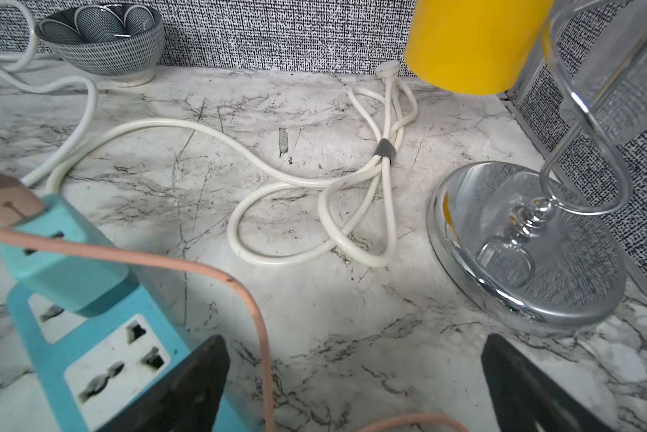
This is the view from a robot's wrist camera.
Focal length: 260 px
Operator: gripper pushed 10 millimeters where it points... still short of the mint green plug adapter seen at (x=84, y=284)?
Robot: Yes.
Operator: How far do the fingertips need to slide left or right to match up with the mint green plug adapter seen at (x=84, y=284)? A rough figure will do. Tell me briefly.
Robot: It comes to 126 millimeters left.
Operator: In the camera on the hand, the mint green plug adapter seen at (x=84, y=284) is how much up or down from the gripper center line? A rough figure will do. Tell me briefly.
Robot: 3 millimeters up in the wrist view.
